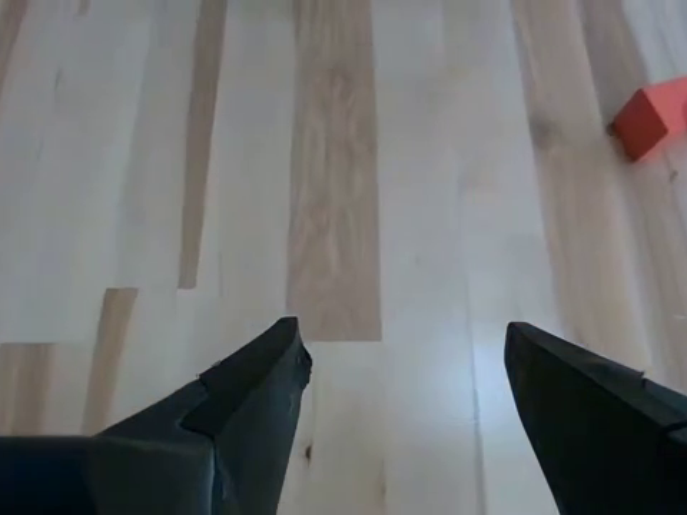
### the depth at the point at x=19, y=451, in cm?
3.6cm

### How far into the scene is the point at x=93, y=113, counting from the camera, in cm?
26.3cm

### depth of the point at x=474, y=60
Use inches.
10.8in

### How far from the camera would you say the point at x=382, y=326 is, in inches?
8.7in

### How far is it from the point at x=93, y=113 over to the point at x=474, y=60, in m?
0.221m

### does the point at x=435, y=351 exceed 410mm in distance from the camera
no

